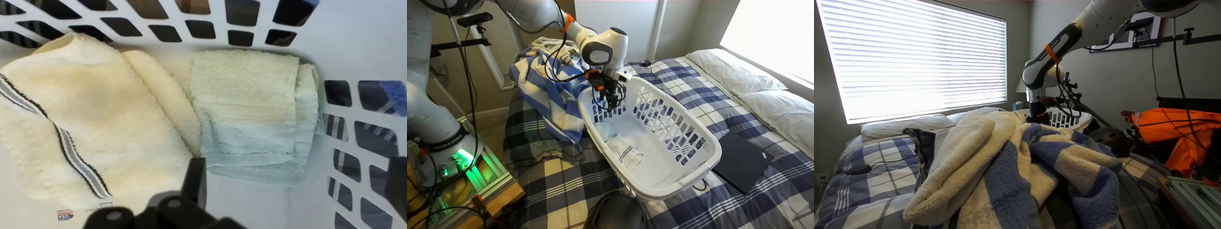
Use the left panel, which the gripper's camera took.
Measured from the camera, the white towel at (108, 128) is 32.0 centimetres away.
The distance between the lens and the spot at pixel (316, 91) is 30.5 centimetres.
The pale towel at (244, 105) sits 32.6 centimetres from the camera.
